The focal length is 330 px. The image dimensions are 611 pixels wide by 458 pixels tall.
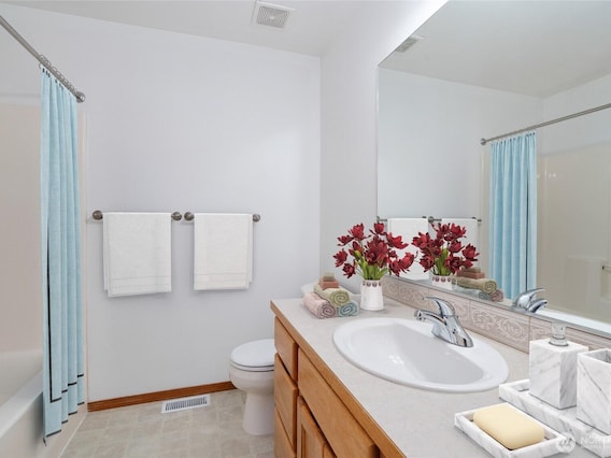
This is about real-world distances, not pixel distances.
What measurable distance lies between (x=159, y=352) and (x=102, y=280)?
579mm

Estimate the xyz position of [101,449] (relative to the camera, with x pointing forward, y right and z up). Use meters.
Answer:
(1.70, -1.04, -1.13)

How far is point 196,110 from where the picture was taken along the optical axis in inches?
86.8

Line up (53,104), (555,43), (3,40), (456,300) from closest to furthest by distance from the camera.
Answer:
(555,43) < (456,300) < (53,104) < (3,40)

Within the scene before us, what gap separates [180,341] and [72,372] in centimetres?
66

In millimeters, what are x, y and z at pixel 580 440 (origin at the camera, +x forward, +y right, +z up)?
(525, 441, -339)

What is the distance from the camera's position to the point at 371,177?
1.78 metres

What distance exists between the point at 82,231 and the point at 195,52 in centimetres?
134

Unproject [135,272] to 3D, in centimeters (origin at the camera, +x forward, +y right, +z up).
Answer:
(204, -104, -27)

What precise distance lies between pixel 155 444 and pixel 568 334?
1.91 meters

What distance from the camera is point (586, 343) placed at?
76cm

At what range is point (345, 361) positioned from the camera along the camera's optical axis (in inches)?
34.8

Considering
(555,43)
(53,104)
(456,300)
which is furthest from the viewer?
(53,104)

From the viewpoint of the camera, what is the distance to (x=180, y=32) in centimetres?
215

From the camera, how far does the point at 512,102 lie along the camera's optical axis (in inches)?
41.3

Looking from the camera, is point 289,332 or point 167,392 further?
point 167,392

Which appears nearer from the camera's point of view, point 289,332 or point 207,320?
point 289,332

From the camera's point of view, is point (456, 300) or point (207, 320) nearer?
point (456, 300)

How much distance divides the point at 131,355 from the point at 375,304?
1.63 meters

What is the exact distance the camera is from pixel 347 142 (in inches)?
80.2

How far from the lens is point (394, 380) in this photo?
758 mm

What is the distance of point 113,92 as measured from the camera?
2048mm

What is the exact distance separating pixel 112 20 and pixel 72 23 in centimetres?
21
